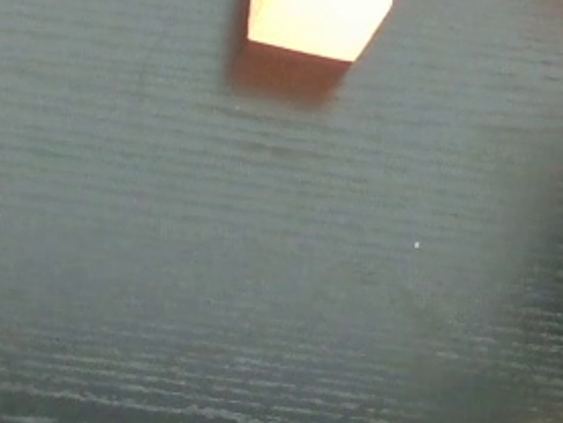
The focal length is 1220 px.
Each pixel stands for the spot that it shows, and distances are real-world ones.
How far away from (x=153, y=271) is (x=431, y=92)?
0.389 feet

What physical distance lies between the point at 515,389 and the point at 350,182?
81 mm

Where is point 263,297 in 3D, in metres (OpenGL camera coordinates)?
(-0.005, -0.026, -0.366)

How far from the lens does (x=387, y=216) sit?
0.390 m

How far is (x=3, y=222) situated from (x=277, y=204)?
0.084 m

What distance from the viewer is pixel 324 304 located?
0.371 metres

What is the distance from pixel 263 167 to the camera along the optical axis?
385mm

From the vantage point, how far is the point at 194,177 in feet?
1.236

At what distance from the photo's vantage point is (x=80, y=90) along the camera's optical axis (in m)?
0.379

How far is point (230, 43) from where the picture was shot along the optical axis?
0.401 metres

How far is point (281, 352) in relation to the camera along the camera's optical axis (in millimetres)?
360

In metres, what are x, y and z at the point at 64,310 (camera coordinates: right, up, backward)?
(-0.062, -0.028, -0.348)

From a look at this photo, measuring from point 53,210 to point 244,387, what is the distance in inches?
3.01

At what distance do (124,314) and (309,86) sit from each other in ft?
0.337

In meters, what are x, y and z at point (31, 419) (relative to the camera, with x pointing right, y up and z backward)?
(-0.068, -0.057, -0.332)

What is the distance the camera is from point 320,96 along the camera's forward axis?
402mm

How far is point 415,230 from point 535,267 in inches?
1.60

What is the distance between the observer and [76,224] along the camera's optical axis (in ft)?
1.180
